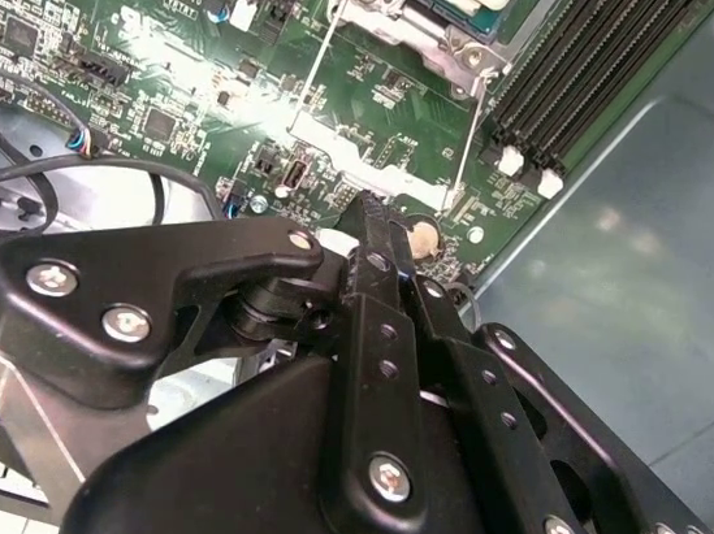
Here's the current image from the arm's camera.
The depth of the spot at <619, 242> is 187 mm.
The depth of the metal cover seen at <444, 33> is 187 mm.
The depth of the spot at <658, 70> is 201 mm.
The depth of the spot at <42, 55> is 193 mm.
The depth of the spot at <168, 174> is 214 mm.
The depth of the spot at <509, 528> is 69 mm.
